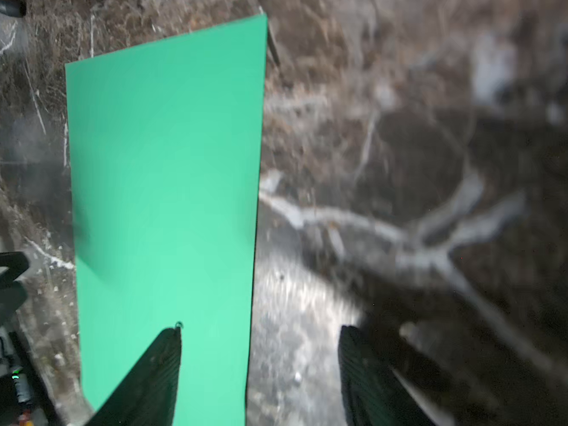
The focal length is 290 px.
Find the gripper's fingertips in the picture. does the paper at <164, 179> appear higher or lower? higher
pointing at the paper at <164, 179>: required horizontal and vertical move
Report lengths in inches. 2.0 inches left / 0.5 inches up
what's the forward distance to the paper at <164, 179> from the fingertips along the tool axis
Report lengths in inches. ~3.3 inches
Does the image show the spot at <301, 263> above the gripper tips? yes
